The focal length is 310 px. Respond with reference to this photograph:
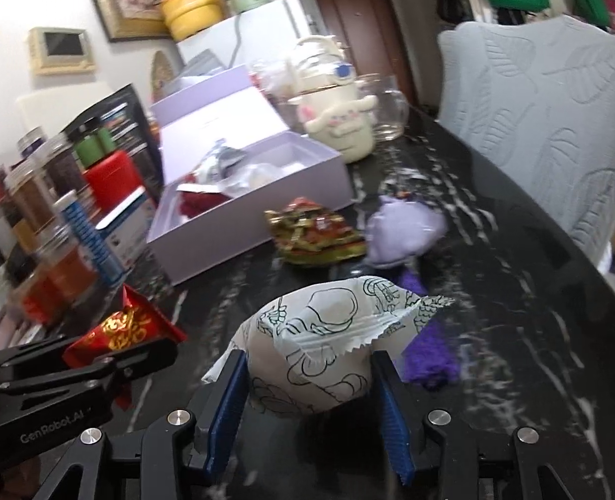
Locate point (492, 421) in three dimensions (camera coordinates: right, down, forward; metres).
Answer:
(0.093, 0.083, 0.117)

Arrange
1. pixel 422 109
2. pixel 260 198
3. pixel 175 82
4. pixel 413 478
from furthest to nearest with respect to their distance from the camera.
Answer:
pixel 422 109, pixel 175 82, pixel 260 198, pixel 413 478

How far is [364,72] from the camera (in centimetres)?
343.2

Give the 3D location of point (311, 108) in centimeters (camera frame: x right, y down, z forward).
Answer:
(0.5, -19.1, 38.7)

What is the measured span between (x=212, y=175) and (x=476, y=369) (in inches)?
14.74

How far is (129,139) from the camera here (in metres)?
0.515

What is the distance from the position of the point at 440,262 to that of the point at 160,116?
0.621 metres

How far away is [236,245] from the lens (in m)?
0.318

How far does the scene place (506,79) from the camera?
0.366 m

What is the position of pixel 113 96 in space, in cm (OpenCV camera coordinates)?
(-38.9, -31.9, 48.4)

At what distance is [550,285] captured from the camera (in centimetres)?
16.7

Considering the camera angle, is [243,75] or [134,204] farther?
[243,75]

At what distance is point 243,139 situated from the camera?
0.493 meters

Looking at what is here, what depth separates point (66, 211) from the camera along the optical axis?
30.4 cm

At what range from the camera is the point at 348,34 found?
124.41 inches

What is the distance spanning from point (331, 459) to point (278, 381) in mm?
69

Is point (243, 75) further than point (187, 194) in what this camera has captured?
Yes

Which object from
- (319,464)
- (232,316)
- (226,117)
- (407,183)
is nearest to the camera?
(319,464)

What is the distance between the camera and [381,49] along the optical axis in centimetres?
322.8

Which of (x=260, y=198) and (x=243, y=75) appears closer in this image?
(x=260, y=198)

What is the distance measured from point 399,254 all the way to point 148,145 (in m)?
0.550

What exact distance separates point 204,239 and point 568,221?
401 mm
